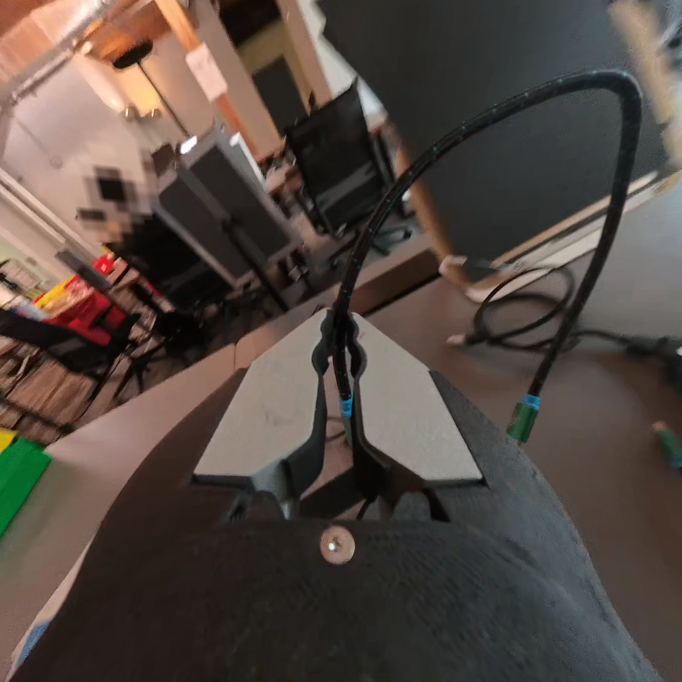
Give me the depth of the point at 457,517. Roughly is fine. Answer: 6 cm
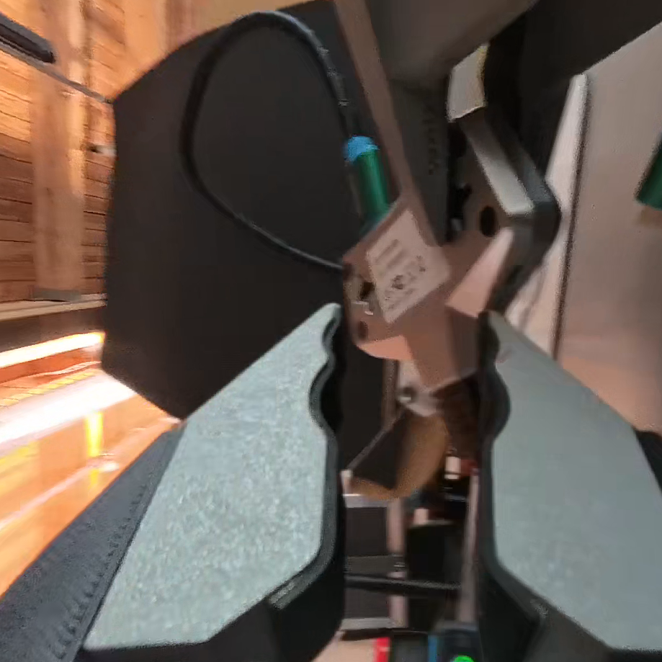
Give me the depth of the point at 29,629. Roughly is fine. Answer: 7 cm
